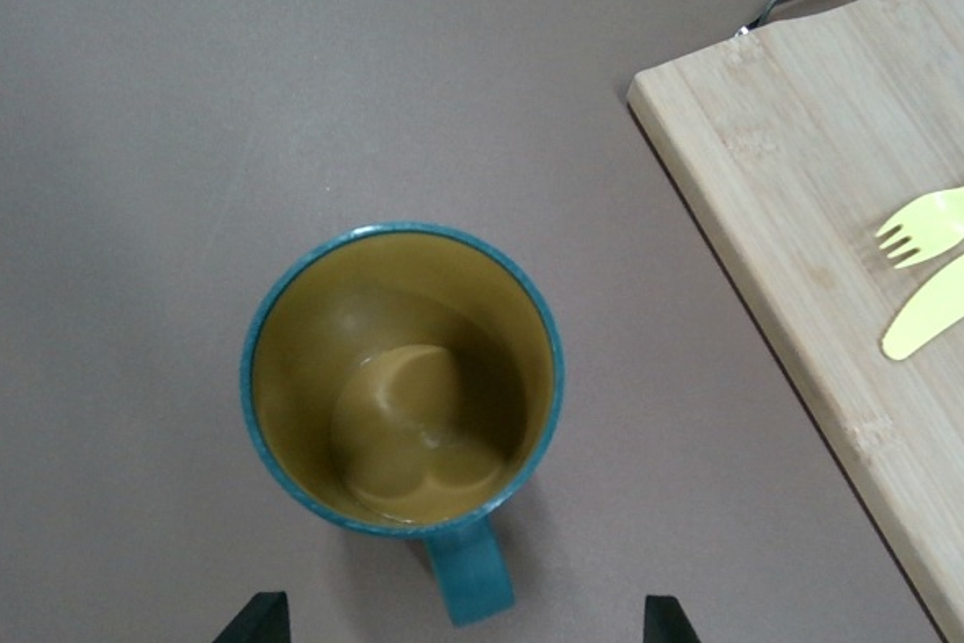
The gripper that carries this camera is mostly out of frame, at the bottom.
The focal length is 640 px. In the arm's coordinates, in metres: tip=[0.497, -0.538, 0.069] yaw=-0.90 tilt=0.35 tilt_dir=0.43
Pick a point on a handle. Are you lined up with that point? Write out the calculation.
Handle: at (473, 580)
Going straight down, the gripper lands at: (465, 632)
Error right in the picture ≈ 0.002 m
Error up in the picture ≈ 0.014 m
Picture right, in the arm's axes = (cos(yaw), sin(yaw)) = (cos(-0.90), sin(-0.90)) = (0.622, -0.783)
Picture up, in the arm's axes = (-sin(yaw), cos(yaw)) = (0.783, 0.622)
Move = error right · picture right + error up · picture up = 0.002 · (0.622, -0.783) + 0.014 · (0.783, 0.622) = (0.012, 0.007) m
New position = tip + move = (0.497, -0.538) + (0.012, 0.007) = (0.509, -0.531) m
Distance to move = √(0.012² + 0.007²) = 0.014 m
Lined up (within 0.02 m)? 0.014 < 0.02, so yes
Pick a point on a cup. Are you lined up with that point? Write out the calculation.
Cup: at (405, 350)
Going straight down, the gripper lands at: (465, 632)
Error right in the picture ≈ -0.023 m
Error up in the picture ≈ 0.101 m
Picture right, in the arm's axes = (cos(yaw), sin(yaw)) = (cos(-0.90), sin(-0.90)) = (0.622, -0.783)
Picture up, in the arm's axes = (-sin(yaw), cos(yaw)) = (0.783, 0.622)
Move = error right · picture right + error up · picture up = -0.023 · (0.622, -0.783) + 0.101 · (0.783, 0.622) = (0.065, 0.081) m
New position = tip + move = (0.497, -0.538) + (0.065, 0.081) = (0.562, -0.457) m
Distance to move = √(0.065² + 0.081²) = 0.104 m
Lined up (within 0.02 m)? 0.104 ≥ 0.02, so no
